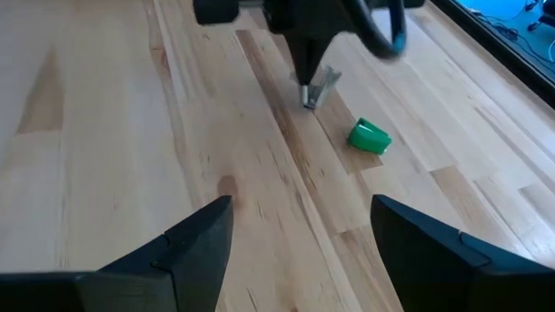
Measured from the camera, the point at (534, 99) sits behind the point at (268, 57) by 6.3 centimeters.
Measured from the camera, the point at (409, 51) sits behind the point at (263, 177) by 17.3 centimeters.
Measured from the camera, the point at (408, 95) sits behind the point at (501, 195) by 6.8 centimeters.
The z-distance from the camera to the point at (474, 156) is 32.1 centimeters.
The distance from the point at (474, 156) to the point at (501, 195) is 4.8 centimeters.
The direct distance between the point at (409, 51) and the point at (268, 57) works out to 22.0 centimeters.
